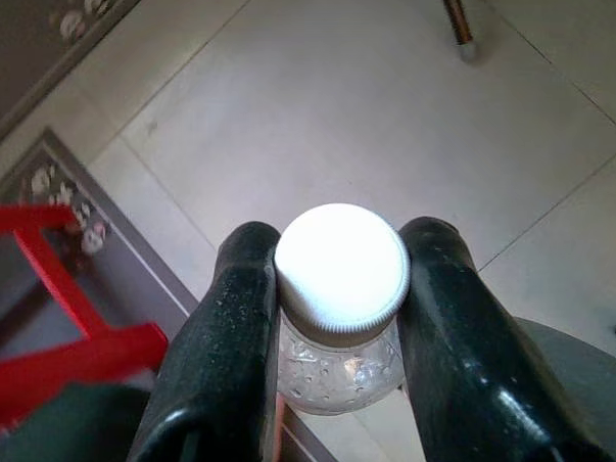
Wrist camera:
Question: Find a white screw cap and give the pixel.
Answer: (x=341, y=273)

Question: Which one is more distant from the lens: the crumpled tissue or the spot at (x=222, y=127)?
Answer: This image doesn't seem to have a crumpled tissue in it.

